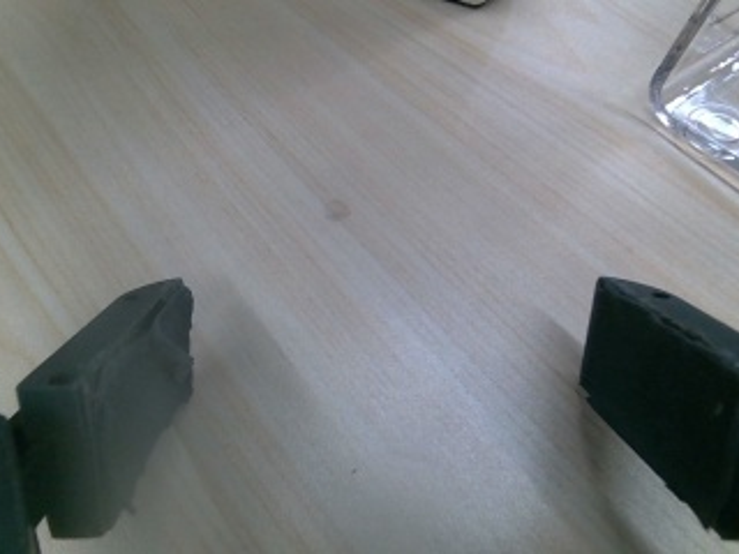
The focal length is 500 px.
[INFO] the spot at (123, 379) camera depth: 65mm
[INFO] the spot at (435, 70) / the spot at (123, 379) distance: 122mm
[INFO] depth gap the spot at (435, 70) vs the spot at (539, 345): 40mm
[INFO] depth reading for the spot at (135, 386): 68mm
